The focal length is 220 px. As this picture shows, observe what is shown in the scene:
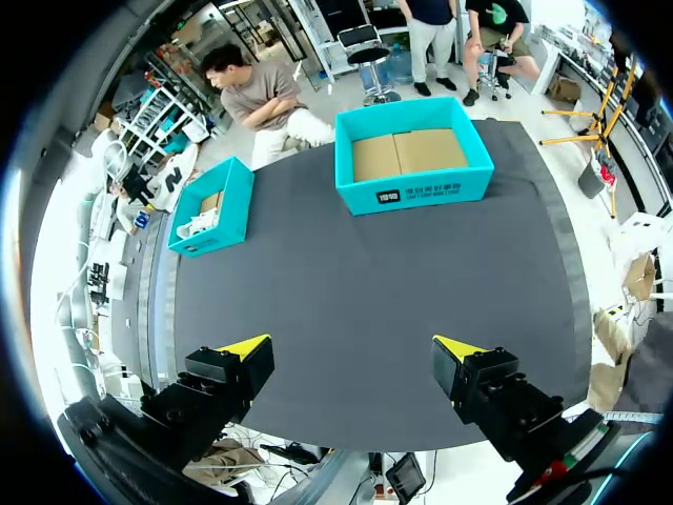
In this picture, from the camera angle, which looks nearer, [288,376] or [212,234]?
[288,376]

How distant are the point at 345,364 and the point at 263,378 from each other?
445 millimetres

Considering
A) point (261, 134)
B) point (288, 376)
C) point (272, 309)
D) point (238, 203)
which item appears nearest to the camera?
point (288, 376)

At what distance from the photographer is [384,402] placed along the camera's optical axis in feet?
1.490

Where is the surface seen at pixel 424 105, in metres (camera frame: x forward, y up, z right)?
(0.525, 0.463, 0.214)

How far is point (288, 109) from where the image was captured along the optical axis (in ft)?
3.776

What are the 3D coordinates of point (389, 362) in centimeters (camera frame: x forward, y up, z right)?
(48.1, -24.6, 8.6)

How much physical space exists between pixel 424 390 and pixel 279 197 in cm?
73.2

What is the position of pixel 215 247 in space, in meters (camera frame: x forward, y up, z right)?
(0.728, 0.043, -0.530)

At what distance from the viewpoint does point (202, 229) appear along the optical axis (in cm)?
68.7

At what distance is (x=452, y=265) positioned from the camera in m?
0.500

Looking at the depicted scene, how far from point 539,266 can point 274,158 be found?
143.9cm

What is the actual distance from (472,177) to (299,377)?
670 mm

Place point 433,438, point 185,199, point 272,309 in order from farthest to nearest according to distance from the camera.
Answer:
1. point 185,199
2. point 272,309
3. point 433,438

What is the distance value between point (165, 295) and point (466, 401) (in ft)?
4.120

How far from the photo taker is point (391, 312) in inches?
20.17

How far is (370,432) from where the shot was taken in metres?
0.437

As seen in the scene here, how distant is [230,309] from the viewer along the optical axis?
2.143 feet

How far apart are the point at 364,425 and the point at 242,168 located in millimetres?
927

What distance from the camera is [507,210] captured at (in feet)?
1.603

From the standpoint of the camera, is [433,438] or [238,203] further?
[238,203]

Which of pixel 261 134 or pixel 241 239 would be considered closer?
pixel 241 239

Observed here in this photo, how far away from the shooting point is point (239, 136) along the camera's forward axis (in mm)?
2364
